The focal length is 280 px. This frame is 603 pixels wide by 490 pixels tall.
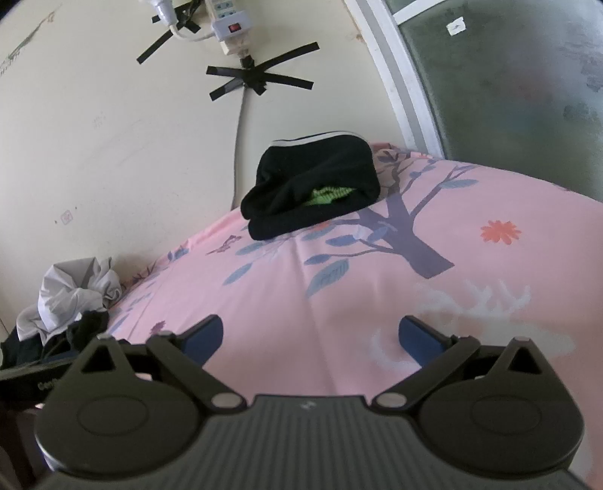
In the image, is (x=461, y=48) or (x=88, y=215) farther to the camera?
(x=88, y=215)

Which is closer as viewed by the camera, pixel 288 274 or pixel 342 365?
pixel 342 365

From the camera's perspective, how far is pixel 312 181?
348 millimetres

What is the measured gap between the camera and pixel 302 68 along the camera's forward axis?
469 mm

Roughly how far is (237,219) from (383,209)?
329 millimetres

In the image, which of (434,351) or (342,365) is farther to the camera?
(342,365)

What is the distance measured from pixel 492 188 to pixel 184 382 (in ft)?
0.952

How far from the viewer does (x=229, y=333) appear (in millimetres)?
219

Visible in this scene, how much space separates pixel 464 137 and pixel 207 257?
0.487 metres

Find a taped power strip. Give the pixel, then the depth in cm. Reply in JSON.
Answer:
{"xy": [230, 26], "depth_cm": 35.4}

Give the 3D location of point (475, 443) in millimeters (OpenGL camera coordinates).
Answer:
(32, -37, -38)

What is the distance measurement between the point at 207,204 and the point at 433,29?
0.528 m

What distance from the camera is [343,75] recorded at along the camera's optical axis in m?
0.490

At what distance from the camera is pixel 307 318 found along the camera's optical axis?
0.196m

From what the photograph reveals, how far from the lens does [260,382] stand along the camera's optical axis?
16.1cm

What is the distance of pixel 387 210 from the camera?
0.289m

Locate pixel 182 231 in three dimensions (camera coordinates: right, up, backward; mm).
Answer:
(-262, 42, -539)

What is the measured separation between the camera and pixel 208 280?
33.9 cm
